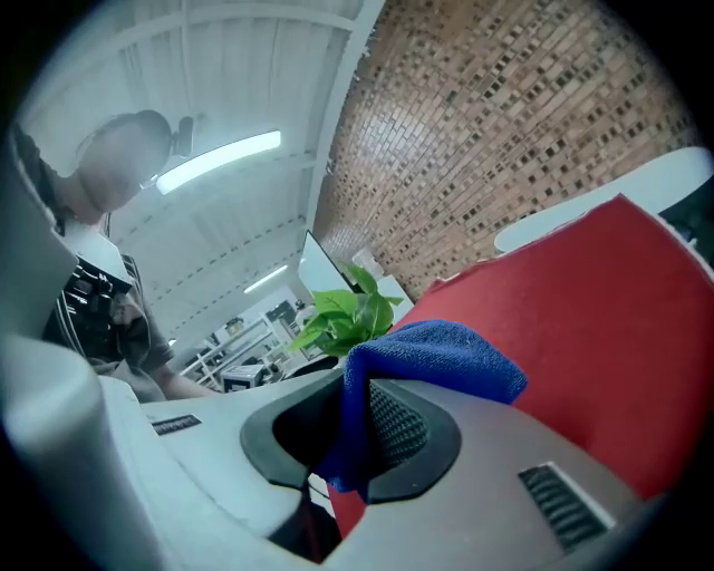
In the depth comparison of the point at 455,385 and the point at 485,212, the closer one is the point at 455,385.
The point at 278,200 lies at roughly 9 feet from the camera.
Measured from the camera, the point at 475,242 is 4 feet away.
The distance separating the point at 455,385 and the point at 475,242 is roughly 5 feet.
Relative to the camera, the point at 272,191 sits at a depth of 8 feet.
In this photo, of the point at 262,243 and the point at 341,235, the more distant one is the point at 262,243.
